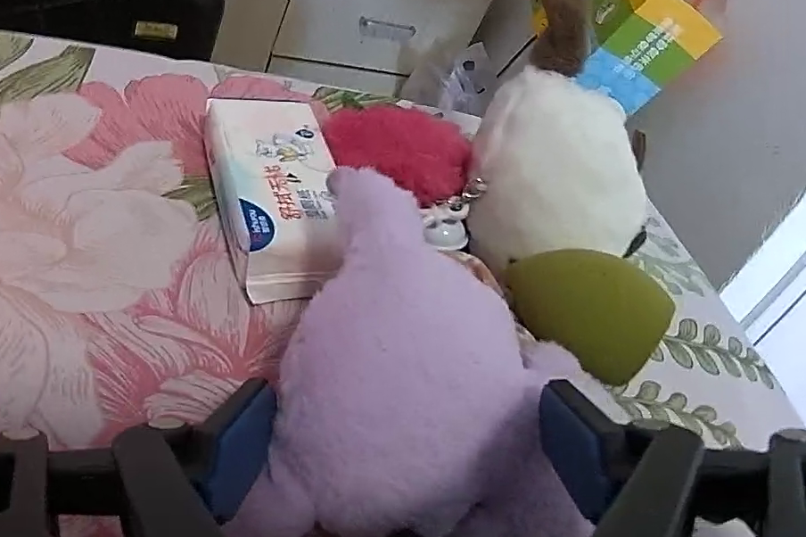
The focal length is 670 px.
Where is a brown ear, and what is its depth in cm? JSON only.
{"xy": [564, 17], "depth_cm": 24.0}
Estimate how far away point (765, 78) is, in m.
0.622
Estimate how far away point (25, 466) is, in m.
0.080
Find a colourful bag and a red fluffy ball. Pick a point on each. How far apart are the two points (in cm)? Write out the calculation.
Colourful bag: pixel (645, 36), depth ≈ 66.5 cm
Red fluffy ball: pixel (396, 147), depth ≈ 23.5 cm
Difference in the image plane ≈ 32.4 cm
Depth difference = 66.5 - 23.5 = 43.0 cm
Total distance = sqrt(difference in the image plane^2 + depth difference^2) = sqrt(32.4^2 + 43.0^2) = 53.8 cm
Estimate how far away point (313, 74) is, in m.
1.076
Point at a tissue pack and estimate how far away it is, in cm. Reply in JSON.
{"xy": [275, 196], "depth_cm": 21.3}
